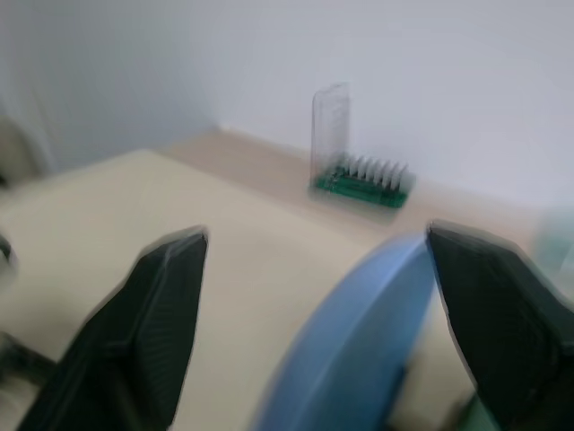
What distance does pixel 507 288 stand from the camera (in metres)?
0.067

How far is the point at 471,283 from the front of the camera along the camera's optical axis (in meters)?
0.078

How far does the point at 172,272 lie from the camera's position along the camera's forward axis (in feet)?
0.238

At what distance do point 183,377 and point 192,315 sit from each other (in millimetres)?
14

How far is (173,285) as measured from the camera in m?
0.072

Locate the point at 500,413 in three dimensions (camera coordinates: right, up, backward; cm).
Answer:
(4.3, -4.0, -7.0)

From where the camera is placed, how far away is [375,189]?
0.569 m

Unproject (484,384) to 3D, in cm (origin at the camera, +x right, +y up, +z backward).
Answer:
(4.3, -3.6, -7.4)

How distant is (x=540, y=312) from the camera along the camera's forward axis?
0.197 ft

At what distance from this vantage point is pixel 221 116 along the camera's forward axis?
2.761ft

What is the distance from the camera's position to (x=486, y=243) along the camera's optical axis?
0.258ft

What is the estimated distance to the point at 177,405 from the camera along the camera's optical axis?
75 mm

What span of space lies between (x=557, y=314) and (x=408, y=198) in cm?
52.9

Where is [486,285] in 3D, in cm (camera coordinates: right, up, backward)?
(4.2, -1.5, -7.3)

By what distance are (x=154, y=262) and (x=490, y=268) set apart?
0.068 metres
